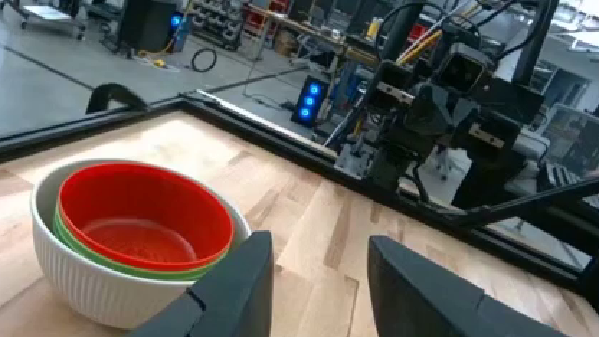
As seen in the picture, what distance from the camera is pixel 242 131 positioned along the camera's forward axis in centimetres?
76.6

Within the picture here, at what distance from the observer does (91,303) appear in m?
0.27

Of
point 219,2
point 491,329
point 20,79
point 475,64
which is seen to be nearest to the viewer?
point 491,329

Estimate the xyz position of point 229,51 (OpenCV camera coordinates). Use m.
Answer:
(-0.684, -1.140, 4.513)

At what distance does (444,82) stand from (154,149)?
0.37 m

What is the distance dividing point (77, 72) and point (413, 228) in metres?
2.60

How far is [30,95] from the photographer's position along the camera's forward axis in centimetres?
221.4

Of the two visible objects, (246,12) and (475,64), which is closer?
(475,64)

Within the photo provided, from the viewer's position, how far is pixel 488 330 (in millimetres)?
64

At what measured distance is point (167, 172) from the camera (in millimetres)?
368

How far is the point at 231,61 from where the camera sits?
4.32 m

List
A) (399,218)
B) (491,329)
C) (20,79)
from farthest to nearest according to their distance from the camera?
(20,79)
(399,218)
(491,329)

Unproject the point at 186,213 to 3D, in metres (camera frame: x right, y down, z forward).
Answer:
(-0.092, 0.037, 0.373)

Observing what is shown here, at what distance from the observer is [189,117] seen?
753 millimetres

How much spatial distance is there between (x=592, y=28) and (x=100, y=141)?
4479mm

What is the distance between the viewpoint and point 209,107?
0.80 metres

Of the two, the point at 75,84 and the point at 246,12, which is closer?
the point at 75,84

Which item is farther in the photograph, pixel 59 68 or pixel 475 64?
pixel 59 68

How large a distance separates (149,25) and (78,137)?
130.33 inches

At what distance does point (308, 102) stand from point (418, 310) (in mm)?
3500

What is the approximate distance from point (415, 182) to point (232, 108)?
336mm

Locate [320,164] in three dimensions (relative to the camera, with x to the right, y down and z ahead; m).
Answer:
(0.032, -0.006, 0.753)

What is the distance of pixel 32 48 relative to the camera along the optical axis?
2.79 meters
